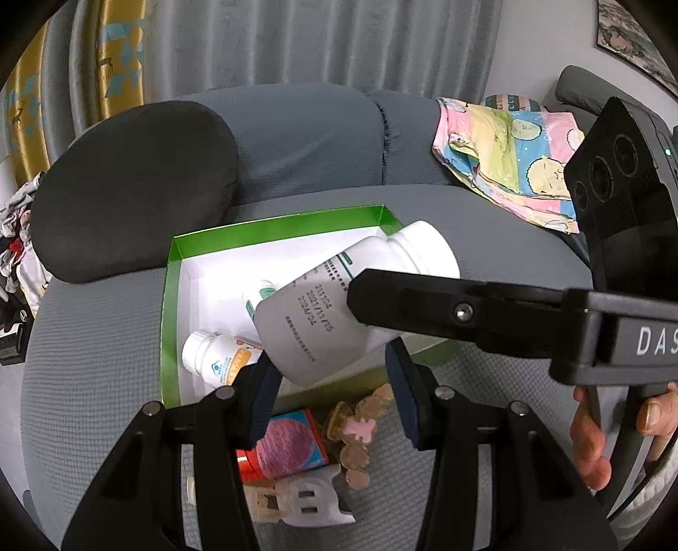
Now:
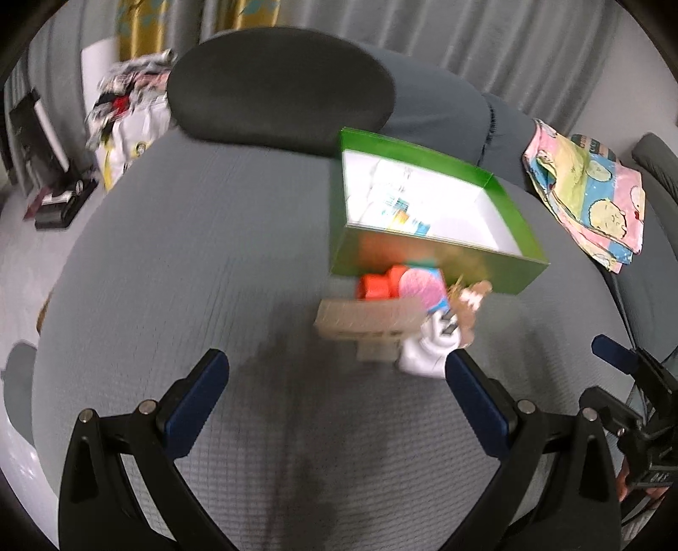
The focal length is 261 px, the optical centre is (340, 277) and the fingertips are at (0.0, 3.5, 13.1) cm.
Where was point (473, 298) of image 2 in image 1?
[361, 429]
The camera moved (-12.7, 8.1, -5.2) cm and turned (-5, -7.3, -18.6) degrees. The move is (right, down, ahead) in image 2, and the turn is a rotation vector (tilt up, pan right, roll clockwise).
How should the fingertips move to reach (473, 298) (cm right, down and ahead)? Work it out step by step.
Same point in image 1: (361, 429)
Lens distortion: too large to triangulate
Depth by eye ≈ 23.2 cm
Right of the camera ≈ 13.1 cm
Down from the camera ≈ 2.1 cm
From the fingertips = (right, down, depth) − fingertips = (13.1, 2.1, 23.2) − (0.0, 3.5, 13.1) = (13.1, -1.4, 10.1) cm
Would closing now pinch that exact spot? no
